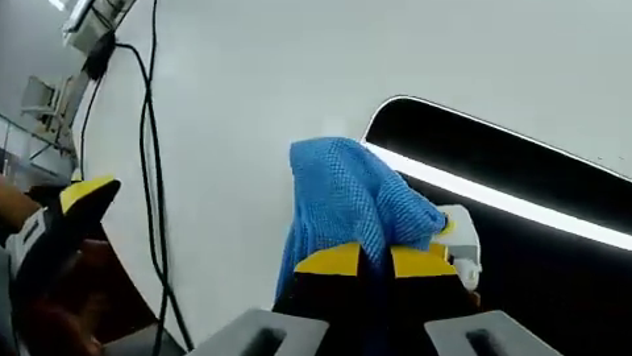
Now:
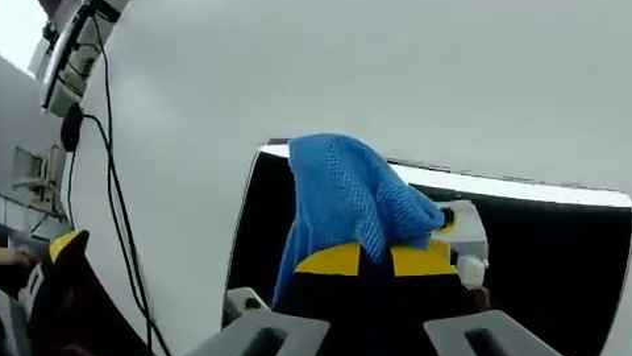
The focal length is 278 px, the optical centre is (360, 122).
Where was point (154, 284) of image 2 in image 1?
[183, 252]
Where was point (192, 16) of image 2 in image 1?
out of view
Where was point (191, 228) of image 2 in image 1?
[253, 190]
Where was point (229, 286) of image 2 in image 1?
hidden
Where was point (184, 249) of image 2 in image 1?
[239, 215]
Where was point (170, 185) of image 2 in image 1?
[228, 137]
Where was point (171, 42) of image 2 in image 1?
out of view
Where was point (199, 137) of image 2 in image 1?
[277, 87]
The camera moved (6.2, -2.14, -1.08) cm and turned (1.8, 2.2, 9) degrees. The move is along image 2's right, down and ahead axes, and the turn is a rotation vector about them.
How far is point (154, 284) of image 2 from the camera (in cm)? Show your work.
In image 1: (183, 252)
Lens distortion: too large to triangulate
Depth by eye ≈ 16.8 cm
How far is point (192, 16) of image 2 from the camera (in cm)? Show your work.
In image 1: out of view, so can't triangulate
Depth by eye ≈ 27.3 cm
